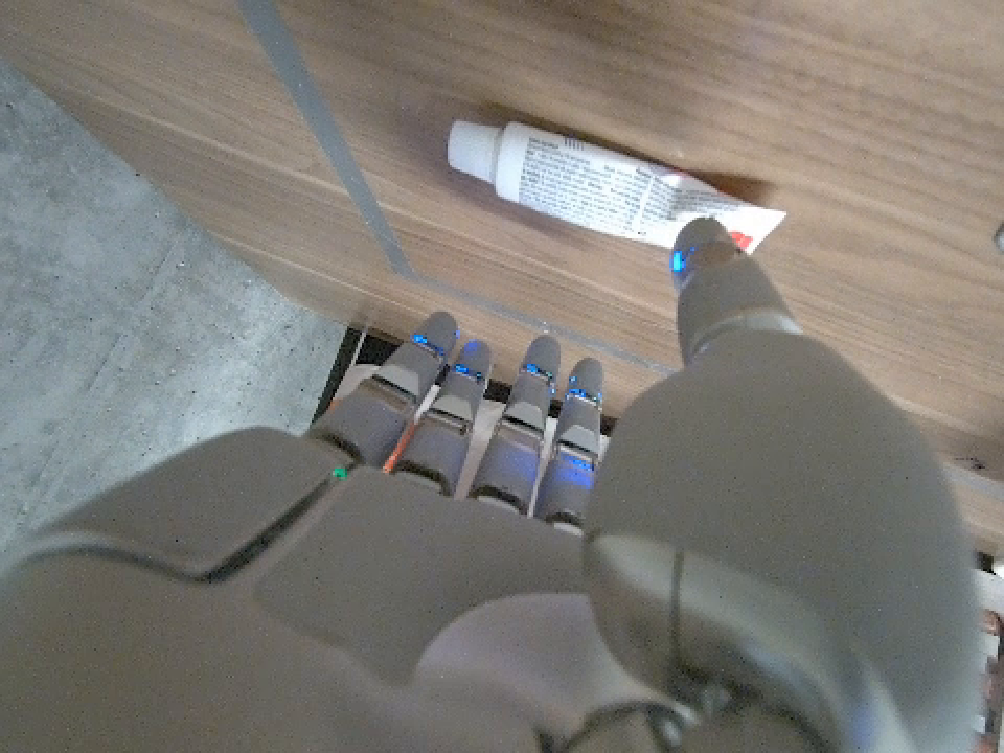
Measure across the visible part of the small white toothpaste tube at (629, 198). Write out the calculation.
Real size: about 11.8 cm
Edges: (448, 142), (761, 240)
Apparent size = sqrt((761 - 448)^2 + (240 - 142)^2) = 328 px
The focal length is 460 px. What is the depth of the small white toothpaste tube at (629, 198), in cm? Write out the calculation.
Distance from the camera = focal length * real size / apparent size = 460 * 11.8 / 328 = 16.5 cm
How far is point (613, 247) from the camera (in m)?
0.225
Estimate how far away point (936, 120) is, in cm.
12.0
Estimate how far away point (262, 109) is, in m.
0.224
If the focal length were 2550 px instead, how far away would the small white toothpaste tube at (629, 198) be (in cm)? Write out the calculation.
Distance from the camera = focal length * real size / apparent size = 2550 * 11.8 / 328 = 91.7 cm
